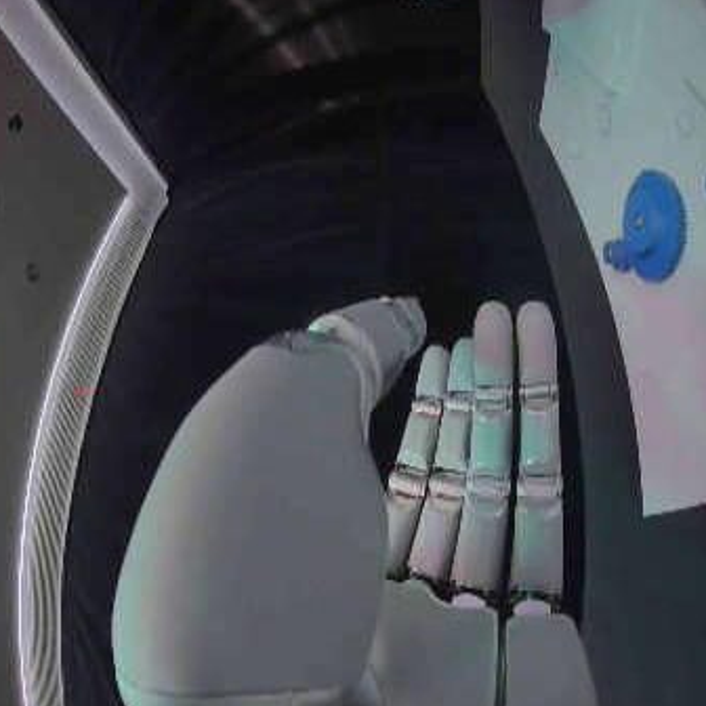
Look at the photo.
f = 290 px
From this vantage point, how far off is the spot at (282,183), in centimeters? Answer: ~109.1 cm
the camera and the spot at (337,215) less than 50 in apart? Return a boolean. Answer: True
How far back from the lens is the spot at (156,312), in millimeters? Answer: ~1095 mm
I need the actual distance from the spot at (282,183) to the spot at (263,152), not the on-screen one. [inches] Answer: ~11.8 in
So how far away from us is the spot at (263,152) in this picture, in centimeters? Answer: ~123.4 cm
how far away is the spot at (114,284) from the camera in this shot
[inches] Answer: ~48.0 in
